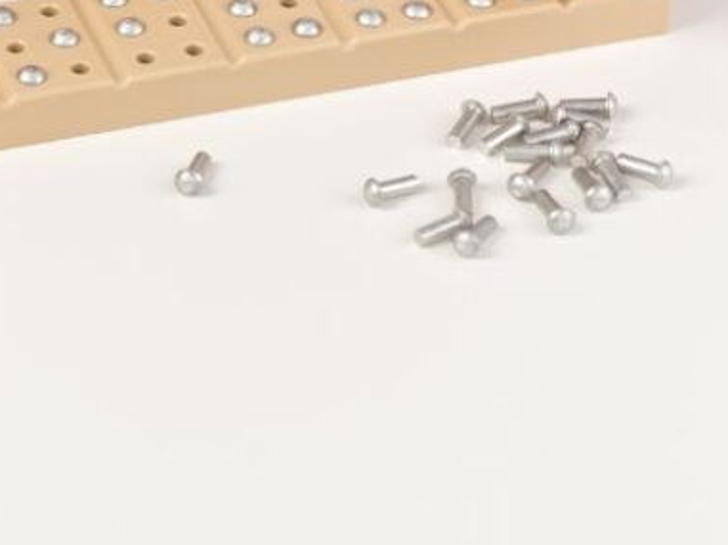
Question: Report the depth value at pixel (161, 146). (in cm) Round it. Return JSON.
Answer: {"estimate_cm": 116}

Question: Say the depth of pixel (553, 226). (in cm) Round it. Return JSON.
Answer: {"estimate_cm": 113}

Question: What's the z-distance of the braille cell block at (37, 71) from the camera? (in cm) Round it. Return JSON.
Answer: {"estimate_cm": 116}

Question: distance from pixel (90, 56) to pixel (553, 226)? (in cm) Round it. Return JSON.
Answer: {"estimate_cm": 15}

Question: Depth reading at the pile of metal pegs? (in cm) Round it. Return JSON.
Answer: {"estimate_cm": 115}

